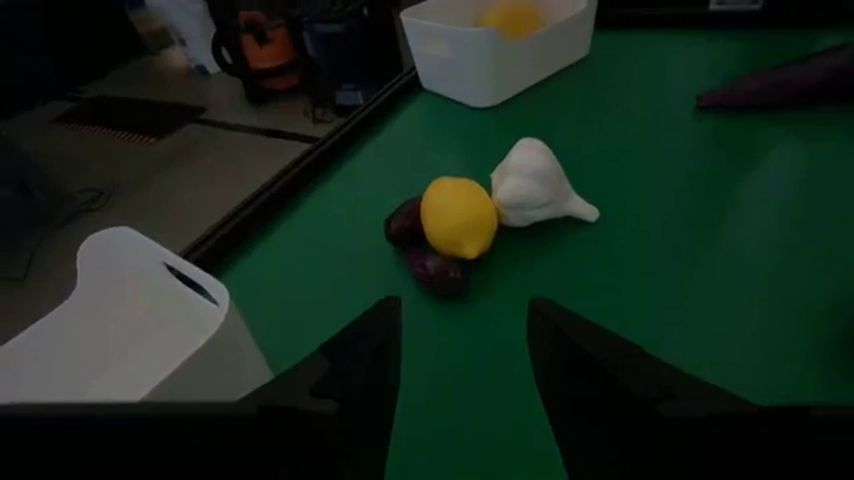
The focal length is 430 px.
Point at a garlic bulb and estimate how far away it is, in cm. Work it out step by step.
Pixel: (535, 187)
Endpoints: (501, 223), (564, 174)
Size in the image = sqrt((564 - 501)^2 + (223 - 174)^2) = 80 px
Real size ≈ 5.3 cm
Distance from the camera = focal length * real size / size in the image = 430 * 5.3 / 80 = 28.5 cm
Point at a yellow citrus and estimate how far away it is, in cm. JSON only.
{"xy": [458, 218], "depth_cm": 27.3}
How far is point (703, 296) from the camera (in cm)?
24.5
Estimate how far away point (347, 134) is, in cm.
44.3
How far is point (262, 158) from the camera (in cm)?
217.2
